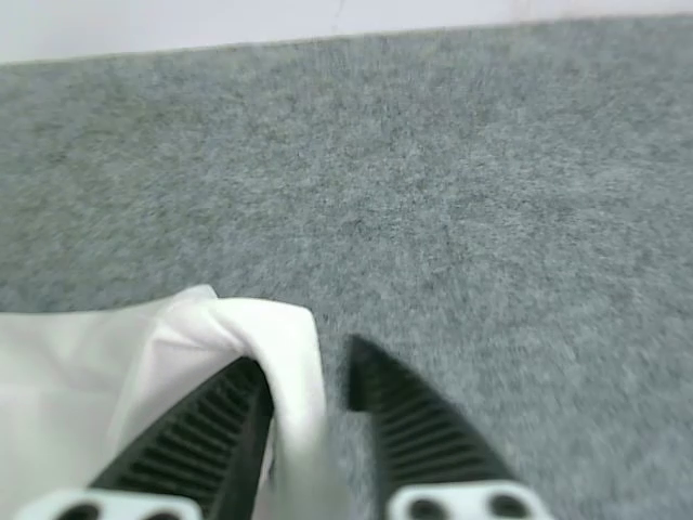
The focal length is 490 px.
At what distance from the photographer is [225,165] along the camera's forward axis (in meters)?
0.287

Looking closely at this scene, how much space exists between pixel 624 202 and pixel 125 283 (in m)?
0.266

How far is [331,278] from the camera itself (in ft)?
0.797

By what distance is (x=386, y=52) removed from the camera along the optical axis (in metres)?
0.343

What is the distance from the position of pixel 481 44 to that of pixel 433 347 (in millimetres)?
233

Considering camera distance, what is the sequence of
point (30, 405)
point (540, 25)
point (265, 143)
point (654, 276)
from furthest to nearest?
point (540, 25)
point (265, 143)
point (654, 276)
point (30, 405)

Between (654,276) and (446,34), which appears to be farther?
(446,34)

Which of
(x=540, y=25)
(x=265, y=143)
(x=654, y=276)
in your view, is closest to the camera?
(x=654, y=276)

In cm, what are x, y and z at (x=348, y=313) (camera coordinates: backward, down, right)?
(-23.2, 2.5, -0.3)

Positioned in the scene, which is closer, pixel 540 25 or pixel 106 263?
pixel 106 263

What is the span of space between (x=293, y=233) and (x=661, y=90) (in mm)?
257

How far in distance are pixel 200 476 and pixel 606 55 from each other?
36.8 cm

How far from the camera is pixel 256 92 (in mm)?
322

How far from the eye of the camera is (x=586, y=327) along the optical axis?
0.744 ft

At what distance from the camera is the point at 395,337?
22.5 centimetres

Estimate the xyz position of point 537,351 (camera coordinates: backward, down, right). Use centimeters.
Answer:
(-22.0, 4.1, 8.3)

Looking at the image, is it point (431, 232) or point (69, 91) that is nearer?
point (431, 232)

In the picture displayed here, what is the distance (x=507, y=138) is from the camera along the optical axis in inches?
11.64

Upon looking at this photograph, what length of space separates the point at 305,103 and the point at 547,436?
0.235 m

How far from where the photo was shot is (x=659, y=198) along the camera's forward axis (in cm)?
26.9

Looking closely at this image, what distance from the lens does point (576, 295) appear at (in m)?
0.236

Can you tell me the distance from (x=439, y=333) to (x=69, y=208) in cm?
21.0

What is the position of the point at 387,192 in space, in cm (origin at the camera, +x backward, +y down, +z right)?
(-27.4, -3.8, 1.9)
